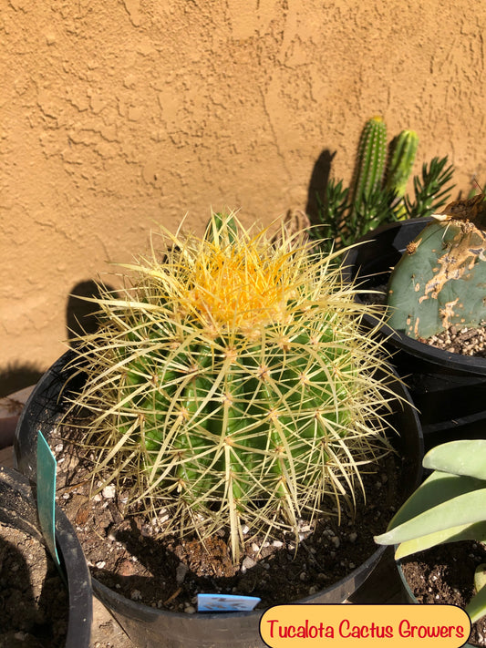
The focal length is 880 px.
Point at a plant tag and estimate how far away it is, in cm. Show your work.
Position in the image: (46, 494)
Edge pixels: (39, 430), (59, 569)
Size in pixels = √((59 − 39)² + (569 − 430)²) = 140 px
Physical size ≈ 7.3 cm
Distance = focal length × physical size / size in pixels = 880 × 7.3 / 140 = 45.9 cm
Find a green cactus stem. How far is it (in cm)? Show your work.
Position in the image: (370, 161)
Edge pixels: (359, 210), (378, 117)
Size in pixels = √((378 − 359)² + (210 − 117)²) = 95 px
Physical size ≈ 9.6 cm
Distance = focal length × physical size / size in pixels = 880 × 9.6 / 95 = 88.9 cm
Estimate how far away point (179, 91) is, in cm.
71.7
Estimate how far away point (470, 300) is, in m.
0.63
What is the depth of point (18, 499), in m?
0.49
